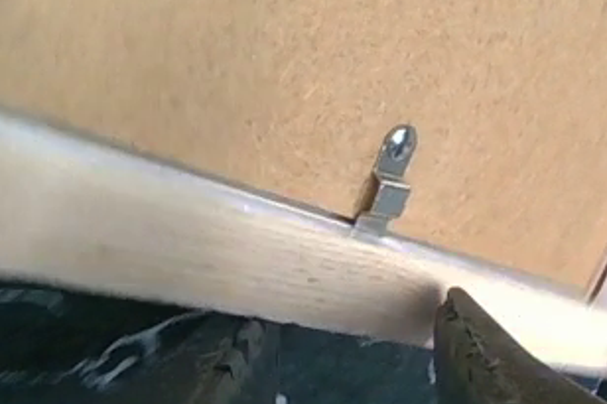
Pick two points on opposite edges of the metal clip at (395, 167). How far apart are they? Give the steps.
True size ≈ 2.1 cm
Endpoints: (372, 233), (410, 127)
Apparent size = √((410 - 372)² + (233 - 127)²) = 113 px
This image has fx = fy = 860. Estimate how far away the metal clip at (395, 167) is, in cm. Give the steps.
Distance from the camera = focal length × true size / apparent size = 860 × 2.1 / 113 = 16.0 cm
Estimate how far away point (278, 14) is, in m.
0.12
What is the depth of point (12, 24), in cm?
9.9
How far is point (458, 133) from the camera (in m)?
0.16
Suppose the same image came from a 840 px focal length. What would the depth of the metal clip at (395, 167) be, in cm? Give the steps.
Distance from the camera = focal length × true size / apparent size = 840 × 2.1 / 113 = 15.6 cm
